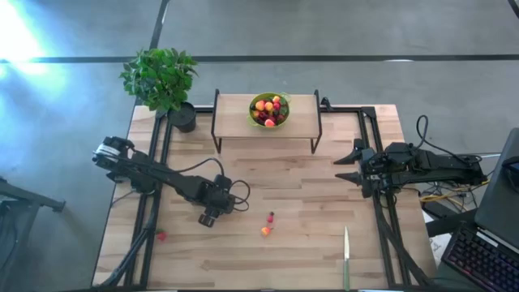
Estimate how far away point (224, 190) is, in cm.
95.4
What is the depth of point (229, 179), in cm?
94.0
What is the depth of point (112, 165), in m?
0.676
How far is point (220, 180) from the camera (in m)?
0.945
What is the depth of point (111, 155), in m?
0.673
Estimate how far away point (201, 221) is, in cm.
90.8
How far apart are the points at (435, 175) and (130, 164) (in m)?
0.960
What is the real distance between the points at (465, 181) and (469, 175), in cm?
4.1
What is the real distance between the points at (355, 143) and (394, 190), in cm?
24.5
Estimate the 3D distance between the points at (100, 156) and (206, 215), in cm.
39.7
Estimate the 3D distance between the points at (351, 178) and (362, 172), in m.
0.041
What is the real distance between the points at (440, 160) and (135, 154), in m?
0.878
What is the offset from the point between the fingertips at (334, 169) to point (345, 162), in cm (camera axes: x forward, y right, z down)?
0.8, 3.7, -2.1
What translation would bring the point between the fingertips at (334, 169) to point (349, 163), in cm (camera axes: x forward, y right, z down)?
1.5, 5.3, -1.8
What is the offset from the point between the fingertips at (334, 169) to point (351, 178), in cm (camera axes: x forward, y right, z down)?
-2.2, 4.8, 2.9
